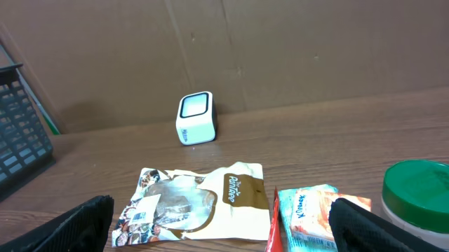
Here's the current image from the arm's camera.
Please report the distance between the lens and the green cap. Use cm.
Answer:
19.3 centimetres, roughly.
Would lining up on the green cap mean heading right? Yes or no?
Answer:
yes
